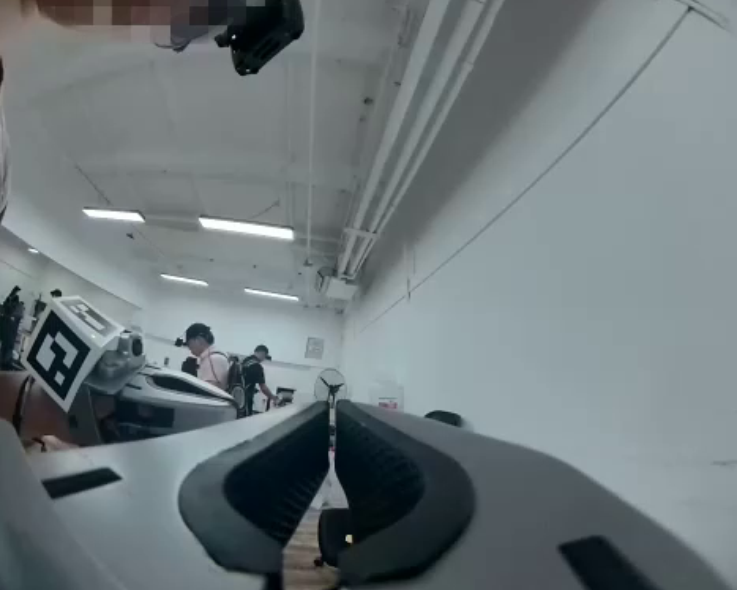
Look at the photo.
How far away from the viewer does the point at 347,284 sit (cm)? 416.5 cm
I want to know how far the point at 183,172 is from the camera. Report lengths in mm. 2569 mm
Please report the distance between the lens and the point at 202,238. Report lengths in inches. 155.7 in
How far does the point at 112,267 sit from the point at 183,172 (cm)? 383.1 cm
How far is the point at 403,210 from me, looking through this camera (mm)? 2755 mm
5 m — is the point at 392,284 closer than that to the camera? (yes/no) yes
